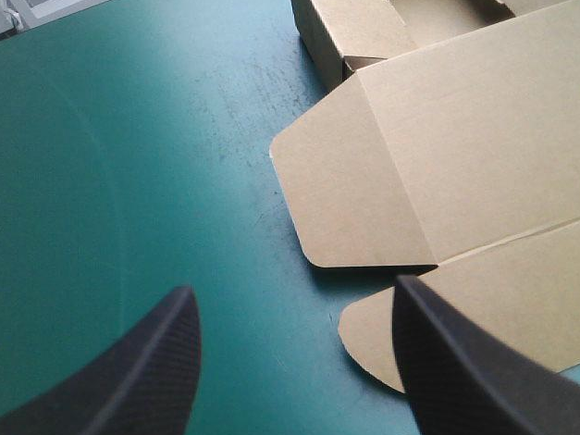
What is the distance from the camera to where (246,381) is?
0.385 m

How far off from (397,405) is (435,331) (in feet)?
0.990

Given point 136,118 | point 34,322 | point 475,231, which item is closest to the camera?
point 475,231

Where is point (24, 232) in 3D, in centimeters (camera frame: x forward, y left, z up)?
(49.5, 28.4, -1.6)

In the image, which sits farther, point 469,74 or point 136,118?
point 136,118

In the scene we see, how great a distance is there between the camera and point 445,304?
9.8cm

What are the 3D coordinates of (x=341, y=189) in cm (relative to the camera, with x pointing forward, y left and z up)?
(38.1, -4.3, 2.4)

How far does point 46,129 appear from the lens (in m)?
0.570

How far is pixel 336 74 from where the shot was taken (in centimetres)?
44.9

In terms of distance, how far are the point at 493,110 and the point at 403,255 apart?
13.9 cm

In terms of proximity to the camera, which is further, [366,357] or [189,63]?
[189,63]

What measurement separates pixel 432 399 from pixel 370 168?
29.2 centimetres

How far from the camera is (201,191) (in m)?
0.486

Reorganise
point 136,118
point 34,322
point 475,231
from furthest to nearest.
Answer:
point 136,118 → point 34,322 → point 475,231

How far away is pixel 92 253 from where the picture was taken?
468 millimetres

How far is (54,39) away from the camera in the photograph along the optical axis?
0.661m

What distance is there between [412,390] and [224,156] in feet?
1.386

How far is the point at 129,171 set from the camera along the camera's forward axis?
515 millimetres

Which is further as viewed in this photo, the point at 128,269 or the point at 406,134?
the point at 128,269

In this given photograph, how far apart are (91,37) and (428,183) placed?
1.777ft

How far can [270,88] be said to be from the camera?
0.546 metres

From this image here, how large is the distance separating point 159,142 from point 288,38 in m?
0.216

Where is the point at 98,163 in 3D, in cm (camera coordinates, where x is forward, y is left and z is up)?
(52.8, 22.1, 6.3)
